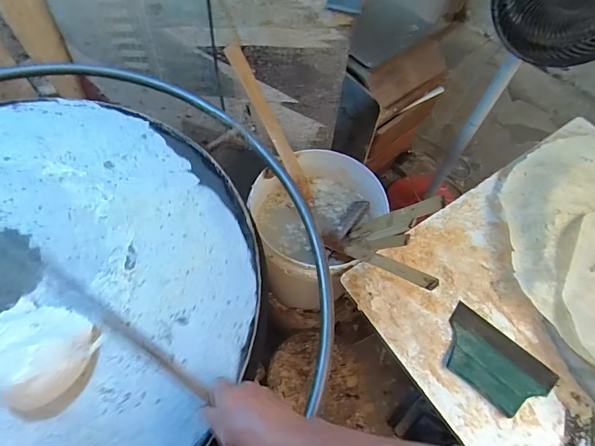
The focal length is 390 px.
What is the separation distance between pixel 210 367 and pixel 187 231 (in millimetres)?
187

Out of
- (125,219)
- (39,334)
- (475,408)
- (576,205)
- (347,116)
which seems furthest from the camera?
(347,116)

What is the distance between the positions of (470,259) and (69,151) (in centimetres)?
73.2

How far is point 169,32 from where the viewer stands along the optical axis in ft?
2.667

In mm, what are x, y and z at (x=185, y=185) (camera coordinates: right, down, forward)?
(-166, -56, 594)

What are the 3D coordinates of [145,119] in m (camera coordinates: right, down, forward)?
(-0.248, -0.168, 0.653)

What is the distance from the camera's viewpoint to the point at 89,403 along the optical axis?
17.78 inches

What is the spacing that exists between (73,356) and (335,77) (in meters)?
0.703

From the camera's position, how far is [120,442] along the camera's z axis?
0.438m

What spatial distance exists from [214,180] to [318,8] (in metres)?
0.407

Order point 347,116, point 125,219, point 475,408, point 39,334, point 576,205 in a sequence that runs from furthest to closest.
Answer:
point 347,116 → point 576,205 → point 475,408 → point 125,219 → point 39,334

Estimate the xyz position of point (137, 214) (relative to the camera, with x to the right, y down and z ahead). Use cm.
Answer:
(-22.5, -1.2, 56.3)

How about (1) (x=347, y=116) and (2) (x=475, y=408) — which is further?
(1) (x=347, y=116)

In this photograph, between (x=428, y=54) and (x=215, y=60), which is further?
(x=428, y=54)

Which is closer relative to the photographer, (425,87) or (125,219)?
(125,219)

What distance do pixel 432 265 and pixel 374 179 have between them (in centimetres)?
21.6

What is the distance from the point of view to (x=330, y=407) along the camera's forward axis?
3.292 feet

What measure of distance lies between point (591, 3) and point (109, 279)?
959mm

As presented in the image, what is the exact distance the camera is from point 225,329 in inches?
19.77

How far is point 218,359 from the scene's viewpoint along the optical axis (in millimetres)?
484

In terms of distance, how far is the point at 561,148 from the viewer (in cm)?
88.9

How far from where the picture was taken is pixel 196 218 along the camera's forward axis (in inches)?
22.44

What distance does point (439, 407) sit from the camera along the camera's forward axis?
63.1cm
